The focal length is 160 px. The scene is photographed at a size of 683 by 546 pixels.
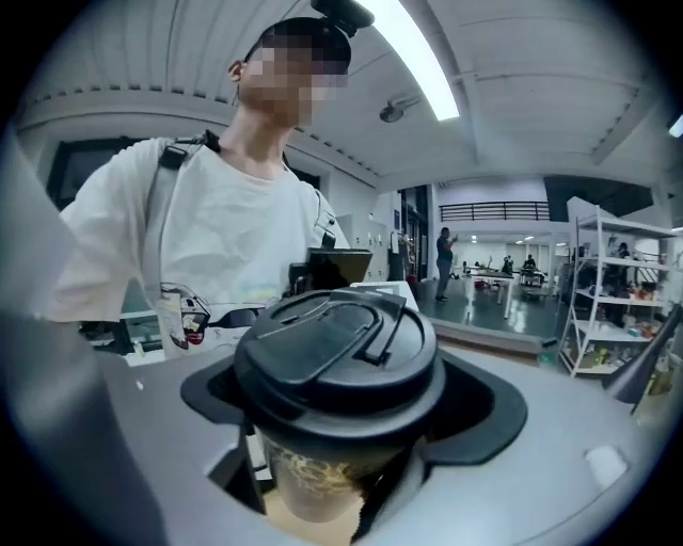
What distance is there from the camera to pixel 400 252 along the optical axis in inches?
128.85

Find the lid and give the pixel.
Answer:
(336,357)
